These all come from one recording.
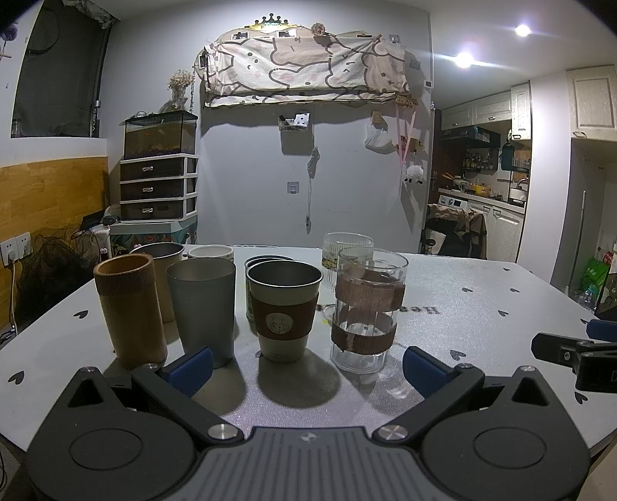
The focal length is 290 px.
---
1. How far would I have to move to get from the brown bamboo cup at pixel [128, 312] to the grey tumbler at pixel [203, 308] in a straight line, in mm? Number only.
85
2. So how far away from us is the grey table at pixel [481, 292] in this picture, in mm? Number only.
567
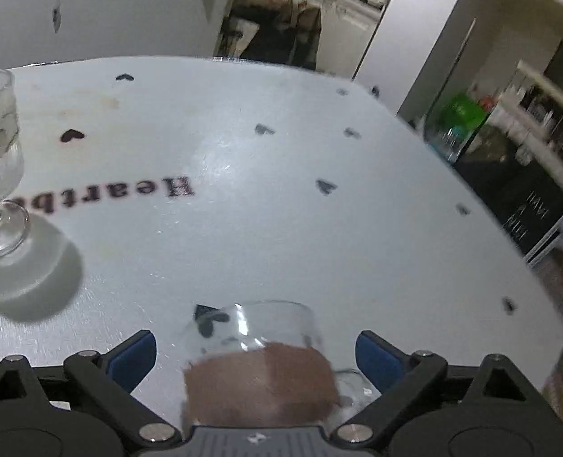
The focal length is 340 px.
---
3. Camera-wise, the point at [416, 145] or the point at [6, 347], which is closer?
point at [6, 347]
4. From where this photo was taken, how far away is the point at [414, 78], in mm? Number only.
1592
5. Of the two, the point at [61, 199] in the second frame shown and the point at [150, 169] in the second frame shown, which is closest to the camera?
point at [61, 199] in the second frame shown
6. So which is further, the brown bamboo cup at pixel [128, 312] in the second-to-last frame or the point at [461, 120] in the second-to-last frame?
point at [461, 120] in the second-to-last frame
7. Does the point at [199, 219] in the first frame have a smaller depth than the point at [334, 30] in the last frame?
Yes.
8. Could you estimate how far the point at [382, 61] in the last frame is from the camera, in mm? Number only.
1756
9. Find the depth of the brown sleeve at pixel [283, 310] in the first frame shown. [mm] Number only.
295
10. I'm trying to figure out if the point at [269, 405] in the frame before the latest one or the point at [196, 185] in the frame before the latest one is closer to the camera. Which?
point at [269, 405] in the frame before the latest one
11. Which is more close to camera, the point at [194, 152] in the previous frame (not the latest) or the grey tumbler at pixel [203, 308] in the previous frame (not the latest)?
grey tumbler at pixel [203, 308] in the previous frame (not the latest)
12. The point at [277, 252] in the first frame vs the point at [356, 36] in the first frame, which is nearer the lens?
point at [277, 252] in the first frame
